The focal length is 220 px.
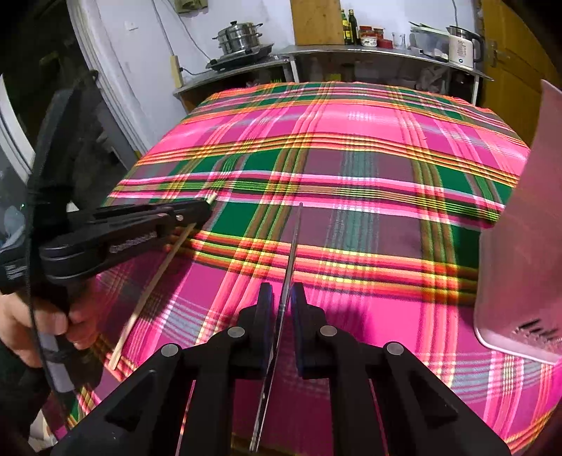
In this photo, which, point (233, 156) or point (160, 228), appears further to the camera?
point (233, 156)

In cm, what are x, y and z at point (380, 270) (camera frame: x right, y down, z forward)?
(6.6, 2.3, 12.8)

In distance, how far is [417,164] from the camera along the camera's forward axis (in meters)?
0.172

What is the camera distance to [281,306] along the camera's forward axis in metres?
0.129

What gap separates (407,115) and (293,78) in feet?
3.012

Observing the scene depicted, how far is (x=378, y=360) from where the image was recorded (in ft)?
0.210

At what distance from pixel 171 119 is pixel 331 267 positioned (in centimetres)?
137.5

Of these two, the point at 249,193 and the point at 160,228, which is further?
the point at 249,193

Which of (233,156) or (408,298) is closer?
(408,298)

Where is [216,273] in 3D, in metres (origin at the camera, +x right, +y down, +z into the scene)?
(-0.047, 0.028, 0.157)

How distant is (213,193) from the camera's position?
0.692ft

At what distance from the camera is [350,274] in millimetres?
132

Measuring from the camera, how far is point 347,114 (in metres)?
0.249

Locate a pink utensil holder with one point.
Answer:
[520, 246]

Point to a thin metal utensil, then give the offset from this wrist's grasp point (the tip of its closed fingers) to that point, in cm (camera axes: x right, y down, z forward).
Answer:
(293, 242), offset (0.9, -3.2, 2.7)

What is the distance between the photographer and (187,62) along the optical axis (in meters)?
0.991

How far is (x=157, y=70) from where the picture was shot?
81.8 centimetres

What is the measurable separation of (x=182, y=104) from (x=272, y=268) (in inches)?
55.50

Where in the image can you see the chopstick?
(155, 280)

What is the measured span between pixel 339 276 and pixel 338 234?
33 mm
